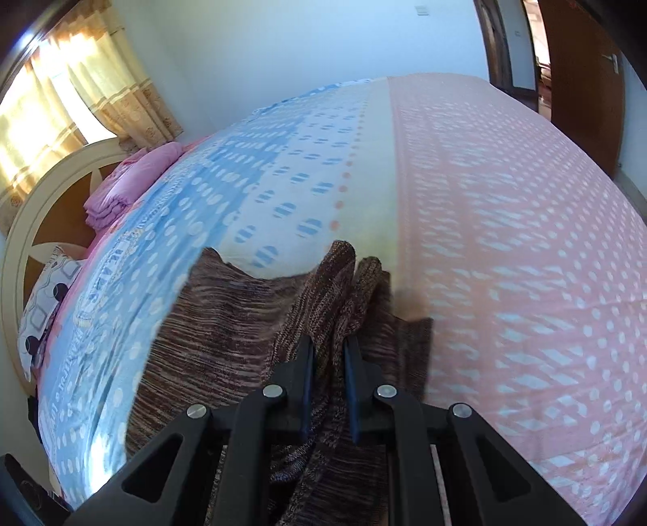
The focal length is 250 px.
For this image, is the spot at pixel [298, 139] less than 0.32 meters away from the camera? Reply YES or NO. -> NO
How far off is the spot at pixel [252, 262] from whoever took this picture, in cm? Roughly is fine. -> 25 centimeters
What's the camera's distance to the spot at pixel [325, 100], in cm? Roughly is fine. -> 65 centimeters
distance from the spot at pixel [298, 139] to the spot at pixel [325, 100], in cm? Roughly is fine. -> 37 centimeters
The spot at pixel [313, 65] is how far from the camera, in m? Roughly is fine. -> 1.31 meters
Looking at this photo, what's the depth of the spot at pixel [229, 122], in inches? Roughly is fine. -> 68 inches
